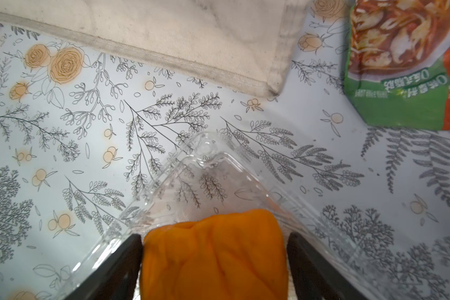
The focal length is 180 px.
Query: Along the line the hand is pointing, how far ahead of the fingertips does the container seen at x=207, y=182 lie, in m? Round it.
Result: 0.05 metres.
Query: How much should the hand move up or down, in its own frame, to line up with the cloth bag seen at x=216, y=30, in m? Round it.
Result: Up 0.10 metres.
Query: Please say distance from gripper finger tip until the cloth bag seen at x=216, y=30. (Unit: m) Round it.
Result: 0.14 metres.
